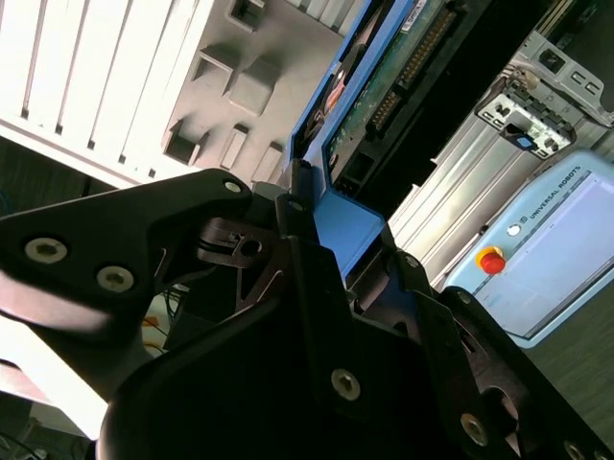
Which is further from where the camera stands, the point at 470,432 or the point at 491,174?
the point at 491,174

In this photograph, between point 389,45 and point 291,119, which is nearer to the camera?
point 389,45

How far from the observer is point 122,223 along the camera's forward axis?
81 millimetres

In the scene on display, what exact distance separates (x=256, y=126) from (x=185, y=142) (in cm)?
8.9

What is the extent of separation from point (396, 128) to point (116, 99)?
42.7cm

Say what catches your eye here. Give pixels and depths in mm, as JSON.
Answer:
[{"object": "disk", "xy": [384, 105], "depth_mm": 127}]

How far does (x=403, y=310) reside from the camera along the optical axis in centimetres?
10.7

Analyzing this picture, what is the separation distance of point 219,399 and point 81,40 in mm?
485

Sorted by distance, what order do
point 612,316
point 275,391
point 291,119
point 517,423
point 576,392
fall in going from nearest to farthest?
1. point 275,391
2. point 517,423
3. point 291,119
4. point 612,316
5. point 576,392

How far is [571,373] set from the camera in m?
1.949

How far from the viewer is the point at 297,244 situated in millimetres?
97

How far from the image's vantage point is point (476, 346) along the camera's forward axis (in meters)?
0.108

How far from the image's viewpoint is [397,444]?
0.223 ft

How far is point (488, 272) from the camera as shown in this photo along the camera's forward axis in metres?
0.499

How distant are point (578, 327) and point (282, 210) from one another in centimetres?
217.9

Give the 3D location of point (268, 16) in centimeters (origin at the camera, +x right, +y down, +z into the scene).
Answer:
(-4.0, -22.1, 39.5)

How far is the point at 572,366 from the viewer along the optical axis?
1925 mm

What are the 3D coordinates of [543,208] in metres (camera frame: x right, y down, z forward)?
(0.297, -0.024, 0.471)
